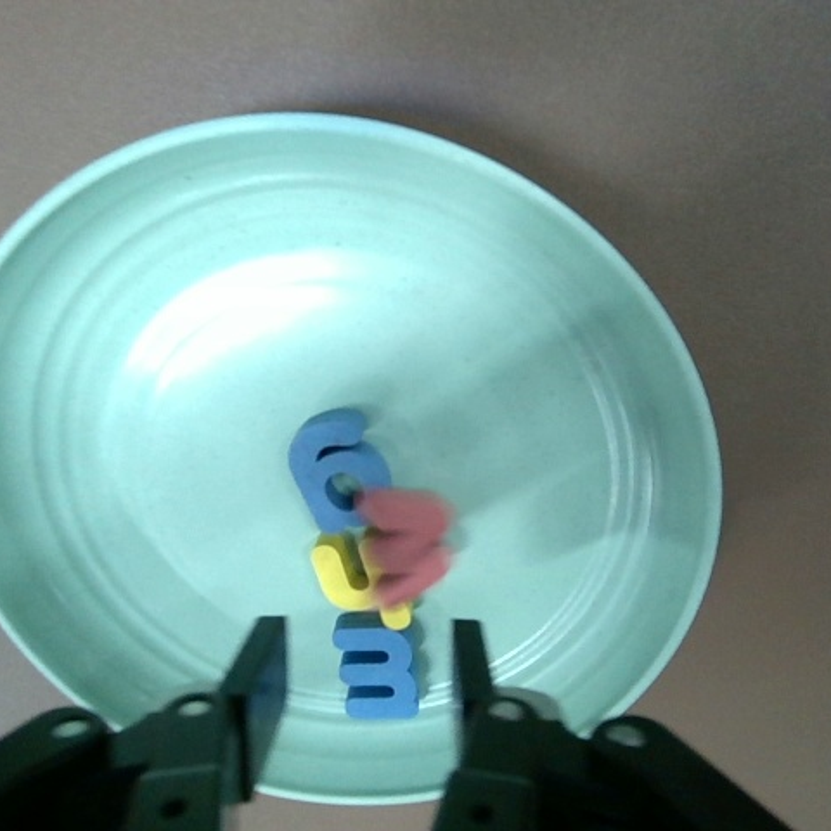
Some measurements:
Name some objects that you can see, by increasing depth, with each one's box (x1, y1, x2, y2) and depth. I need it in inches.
blue foam letter: [289, 409, 391, 533], 7.0 in
yellow foam letter: [312, 531, 412, 630], 7.7 in
blue foam letter: [332, 611, 419, 718], 8.2 in

